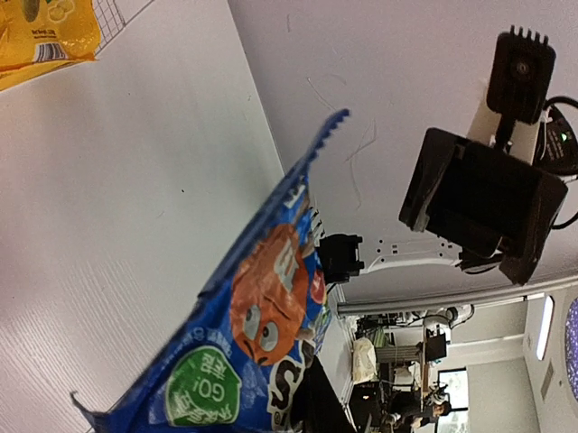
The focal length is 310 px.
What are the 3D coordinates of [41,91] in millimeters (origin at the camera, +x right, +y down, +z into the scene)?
(-247, -125, 236)

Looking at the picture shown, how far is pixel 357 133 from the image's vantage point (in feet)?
2.156

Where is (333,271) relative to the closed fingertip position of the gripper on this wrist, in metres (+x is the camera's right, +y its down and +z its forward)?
(0.095, 0.053, 0.444)

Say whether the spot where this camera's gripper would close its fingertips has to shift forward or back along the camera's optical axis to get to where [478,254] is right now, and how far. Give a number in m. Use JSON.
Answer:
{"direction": "forward", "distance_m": 0.078}

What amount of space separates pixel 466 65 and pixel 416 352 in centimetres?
291.0

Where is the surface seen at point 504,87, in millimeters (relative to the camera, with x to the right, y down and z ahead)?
(129, -71, 135)

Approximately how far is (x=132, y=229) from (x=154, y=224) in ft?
0.117

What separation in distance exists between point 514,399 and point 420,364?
116.89 inches

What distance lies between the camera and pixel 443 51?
1.710ft

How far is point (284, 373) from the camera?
7.7 cm

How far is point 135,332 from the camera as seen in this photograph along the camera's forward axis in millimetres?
301

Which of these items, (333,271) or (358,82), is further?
(358,82)

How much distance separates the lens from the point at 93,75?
295 mm

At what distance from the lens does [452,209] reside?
0.595 feet

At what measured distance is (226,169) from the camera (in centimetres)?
51.2

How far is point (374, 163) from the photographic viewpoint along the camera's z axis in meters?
0.671

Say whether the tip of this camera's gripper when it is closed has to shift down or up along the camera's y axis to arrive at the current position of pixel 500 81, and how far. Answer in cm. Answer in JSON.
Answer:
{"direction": "up", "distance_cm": 12.7}

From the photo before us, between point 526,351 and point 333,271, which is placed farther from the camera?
point 526,351

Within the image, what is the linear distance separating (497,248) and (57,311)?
361 mm

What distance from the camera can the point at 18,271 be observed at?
0.200 m

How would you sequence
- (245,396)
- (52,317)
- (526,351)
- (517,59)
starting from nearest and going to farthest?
(245,396) → (517,59) → (52,317) → (526,351)

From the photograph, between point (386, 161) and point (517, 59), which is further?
point (386, 161)

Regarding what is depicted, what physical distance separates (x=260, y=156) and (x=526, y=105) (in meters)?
0.526

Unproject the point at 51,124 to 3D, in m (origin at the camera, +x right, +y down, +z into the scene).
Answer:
(-0.234, -0.090, 0.247)

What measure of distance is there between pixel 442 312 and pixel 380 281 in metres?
1.551

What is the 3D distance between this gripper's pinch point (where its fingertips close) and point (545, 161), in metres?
0.248

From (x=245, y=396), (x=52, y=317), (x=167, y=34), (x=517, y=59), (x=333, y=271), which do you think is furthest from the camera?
(x=333, y=271)
